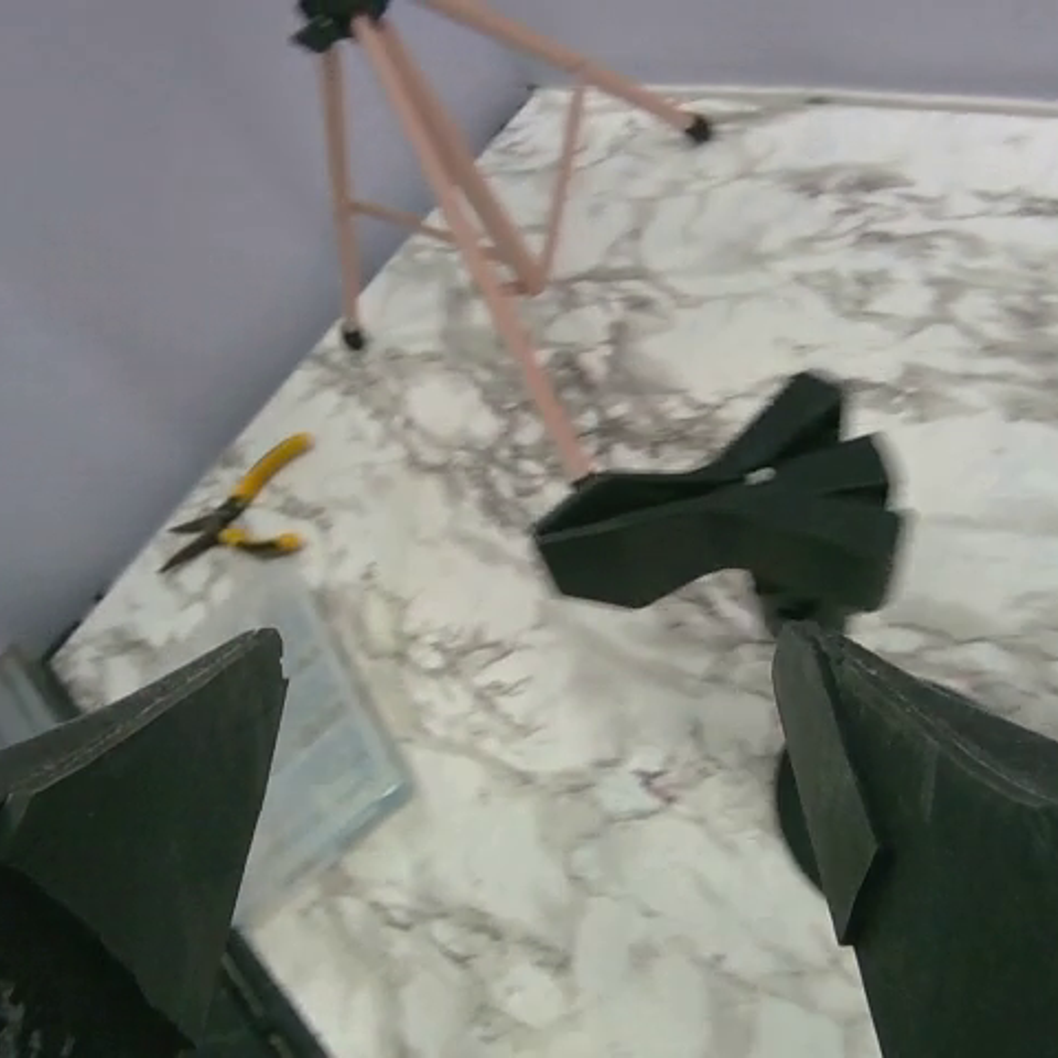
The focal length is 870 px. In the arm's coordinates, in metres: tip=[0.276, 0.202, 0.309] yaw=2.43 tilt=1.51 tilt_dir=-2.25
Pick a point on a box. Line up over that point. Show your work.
Box: pixel (309, 763)
Spot straight below the gripper: (843, 952)
Error right in the image ~ -0.275 m
Error up in the image ~ 0.117 m
Image right, in the arm's axes = (cos(yaw), sin(yaw)) = (cos(2.43), sin(2.43)) = (-0.757, 0.653)
Image up, in the arm's axes = (-sin(yaw), cos(yaw)) = (-0.653, -0.757)
Move = error right * image right + error up * image up = -0.275 * (-0.757, 0.653) + 0.117 * (-0.653, -0.757) = (0.132, -0.268) m
Goal = tip + move = (0.276, 0.202) + (0.132, -0.268) = (0.408, -0.066) m
Distance to move = sqrt(0.132**2 + (-0.268)**2) = 0.299 m
Lined up before the move (within 0.02 m)? 0.299 >= 0.02, so no
